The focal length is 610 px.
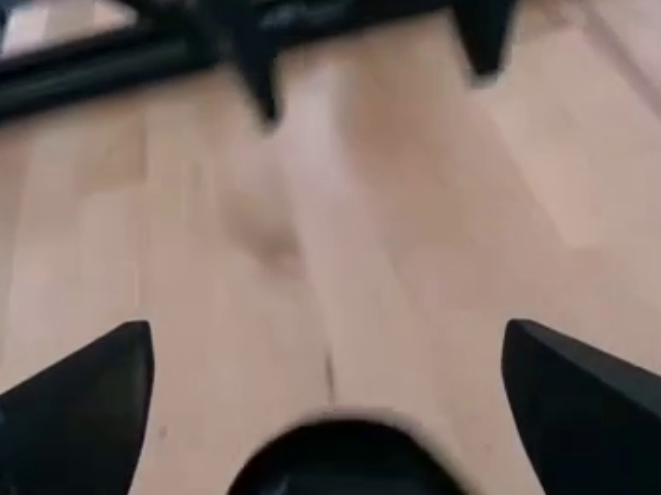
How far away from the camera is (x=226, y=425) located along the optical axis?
298mm

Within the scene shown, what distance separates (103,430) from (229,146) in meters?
0.37

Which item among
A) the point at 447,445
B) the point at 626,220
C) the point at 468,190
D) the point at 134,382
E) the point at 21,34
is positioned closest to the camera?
the point at 134,382

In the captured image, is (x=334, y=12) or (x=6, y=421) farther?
(x=334, y=12)

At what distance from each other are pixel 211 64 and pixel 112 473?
1.470 ft

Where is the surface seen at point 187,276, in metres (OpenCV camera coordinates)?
(-0.087, 0.018, 0.360)

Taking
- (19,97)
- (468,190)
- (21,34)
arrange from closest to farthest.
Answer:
(468,190) < (19,97) < (21,34)

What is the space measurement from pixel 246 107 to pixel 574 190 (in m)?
0.23

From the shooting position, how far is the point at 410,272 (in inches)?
13.57

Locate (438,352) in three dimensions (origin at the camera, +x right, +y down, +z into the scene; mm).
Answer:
(54, 53, 312)

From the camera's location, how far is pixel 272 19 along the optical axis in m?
0.49

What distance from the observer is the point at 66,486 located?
69mm

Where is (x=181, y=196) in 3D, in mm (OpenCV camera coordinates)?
(-101, -35, 403)

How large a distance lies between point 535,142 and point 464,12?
10.34 inches

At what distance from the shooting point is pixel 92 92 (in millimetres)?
483

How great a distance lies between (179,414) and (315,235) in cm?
13.2

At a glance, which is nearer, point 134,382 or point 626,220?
point 134,382

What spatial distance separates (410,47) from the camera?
477mm

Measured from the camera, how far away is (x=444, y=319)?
324mm

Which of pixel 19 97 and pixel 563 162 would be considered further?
pixel 19 97

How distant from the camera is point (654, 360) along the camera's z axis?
0.982ft

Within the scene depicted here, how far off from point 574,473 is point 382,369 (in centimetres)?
22.3

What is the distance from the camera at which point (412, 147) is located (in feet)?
1.33
